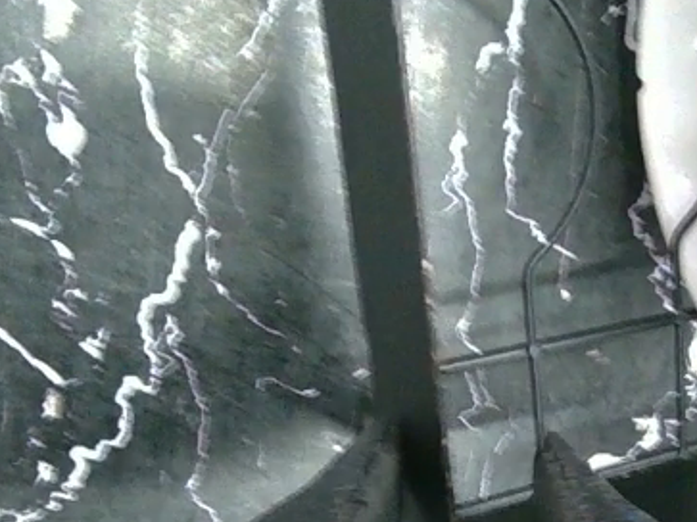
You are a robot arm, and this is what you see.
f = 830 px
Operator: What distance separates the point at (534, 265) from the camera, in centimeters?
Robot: 19.5 cm
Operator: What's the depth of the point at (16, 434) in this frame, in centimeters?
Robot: 17.9 cm
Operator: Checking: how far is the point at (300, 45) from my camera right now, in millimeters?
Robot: 177 mm
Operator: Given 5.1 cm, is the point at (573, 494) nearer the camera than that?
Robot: no
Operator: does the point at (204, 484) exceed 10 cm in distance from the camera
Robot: yes
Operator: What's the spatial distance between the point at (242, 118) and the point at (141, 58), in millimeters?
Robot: 21 mm
